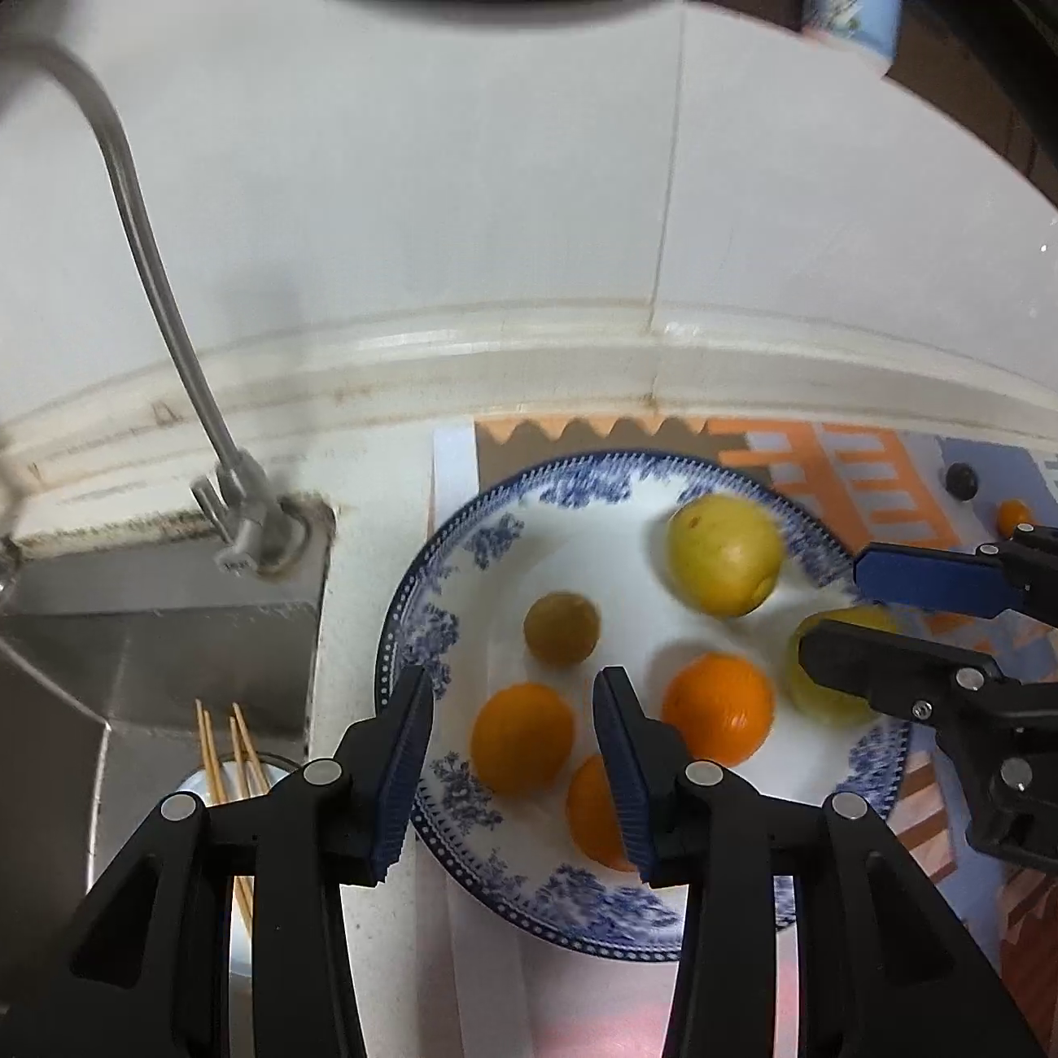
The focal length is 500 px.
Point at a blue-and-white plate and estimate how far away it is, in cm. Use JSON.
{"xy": [430, 570], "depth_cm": 20.1}
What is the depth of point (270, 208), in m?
0.18
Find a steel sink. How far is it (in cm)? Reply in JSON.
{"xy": [112, 692], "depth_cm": 29.9}
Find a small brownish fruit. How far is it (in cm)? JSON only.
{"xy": [561, 627], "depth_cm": 17.5}
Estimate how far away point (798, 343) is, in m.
0.27
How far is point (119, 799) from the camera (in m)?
0.31
